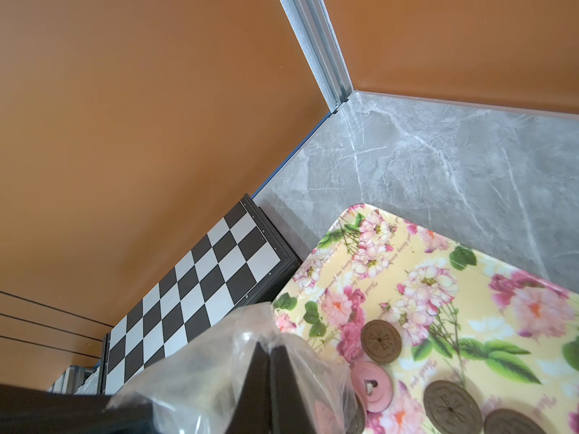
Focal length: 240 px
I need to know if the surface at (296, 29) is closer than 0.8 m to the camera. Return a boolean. true
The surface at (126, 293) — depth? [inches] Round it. about 18 in
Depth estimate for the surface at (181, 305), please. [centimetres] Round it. about 32 cm
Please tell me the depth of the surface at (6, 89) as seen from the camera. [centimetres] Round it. about 26 cm
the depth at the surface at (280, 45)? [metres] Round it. about 0.41 m
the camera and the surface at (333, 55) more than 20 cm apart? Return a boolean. true
